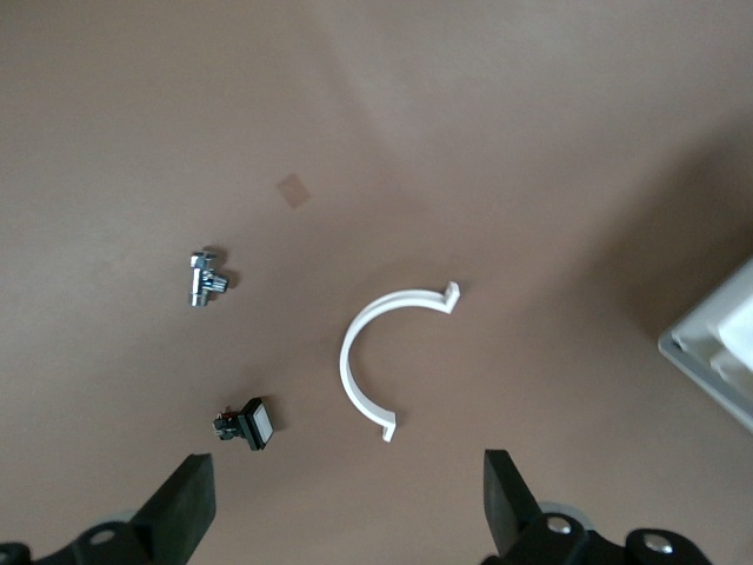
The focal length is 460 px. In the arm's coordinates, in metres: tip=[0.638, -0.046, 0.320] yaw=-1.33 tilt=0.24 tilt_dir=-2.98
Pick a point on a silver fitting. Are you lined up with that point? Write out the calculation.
Silver fitting: pixel (207, 281)
Spot straight below the gripper: (375, 245)
Gap right in the picture ~ -0.173 m
Gap up in the picture ~ -0.031 m
Picture right, in the arm's axes = (cos(yaw), sin(yaw)) = (cos(-1.33), sin(-1.33)) = (0.238, -0.971)
Picture up, in the arm's axes = (-sin(yaw), cos(yaw)) = (0.971, 0.238)
Move = gap right * picture right + gap up * picture up = -0.173 * (0.238, -0.971) + (-0.031) * (0.971, 0.238) = (-0.071, 0.161) m
Target = tip + move = (0.638, -0.046) + (-0.071, 0.161) = (0.567, 0.115) m
Length of the move = sqrt((-0.071)**2 + 0.161**2) = 0.176 m
Lined up (within 0.02 m)? 0.176 >= 0.02, so no
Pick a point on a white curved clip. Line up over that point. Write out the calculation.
White curved clip: pixel (404, 299)
Spot straight below the gripper: (375, 245)
Gap right in the picture ~ 0.030 m
Gap up in the picture ~ -0.056 m
Picture right, in the arm's axes = (cos(yaw), sin(yaw)) = (cos(-1.33), sin(-1.33)) = (0.238, -0.971)
Picture up, in the arm's axes = (-sin(yaw), cos(yaw)) = (0.971, 0.238)
Move = gap right * picture right + gap up * picture up = 0.030 * (0.238, -0.971) + (-0.056) * (0.971, 0.238) = (-0.047, -0.042) m
Target = tip + move = (0.638, -0.046) + (-0.047, -0.042) = (0.591, -0.088) m
Length of the move = sqrt((-0.047)**2 + (-0.042)**2) = 0.063 m
Lined up already (within 0.02 m)? 0.063 >= 0.02, so no
